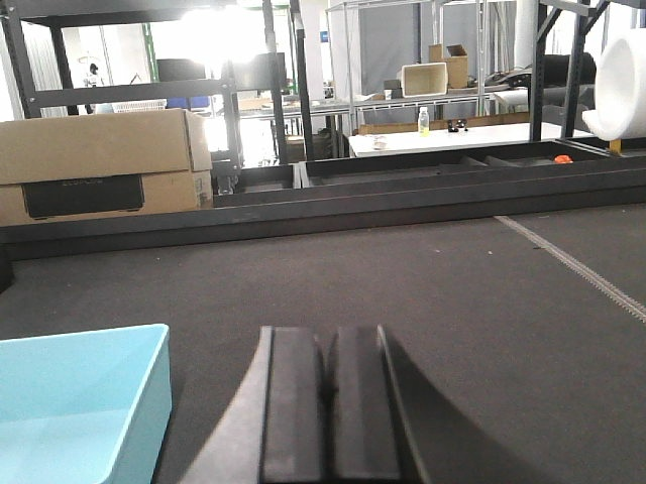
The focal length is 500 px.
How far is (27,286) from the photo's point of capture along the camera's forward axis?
3.071ft

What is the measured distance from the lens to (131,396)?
1.843ft

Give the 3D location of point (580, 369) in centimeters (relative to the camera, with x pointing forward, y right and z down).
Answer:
(57.2, 29.4, 16.4)

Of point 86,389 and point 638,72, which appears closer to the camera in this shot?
point 86,389

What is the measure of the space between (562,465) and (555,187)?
762 mm

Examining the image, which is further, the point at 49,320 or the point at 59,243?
the point at 59,243

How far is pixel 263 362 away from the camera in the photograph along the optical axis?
0.098 metres

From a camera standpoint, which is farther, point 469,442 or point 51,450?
point 51,450

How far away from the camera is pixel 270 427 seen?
0.269 feet

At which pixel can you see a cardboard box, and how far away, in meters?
[96,166], 1.051 meters

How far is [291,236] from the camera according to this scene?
1.075m

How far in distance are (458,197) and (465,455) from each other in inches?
41.15

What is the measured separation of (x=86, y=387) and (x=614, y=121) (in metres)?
1.657

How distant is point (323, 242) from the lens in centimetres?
102.3

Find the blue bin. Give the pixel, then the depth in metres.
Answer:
(75, 404), 0.563 metres

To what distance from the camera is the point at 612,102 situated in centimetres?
160.5

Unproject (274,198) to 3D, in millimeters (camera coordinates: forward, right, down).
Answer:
(1255, -120, -69)

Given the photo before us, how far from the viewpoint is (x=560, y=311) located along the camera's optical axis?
2.285ft

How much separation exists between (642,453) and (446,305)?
316 mm
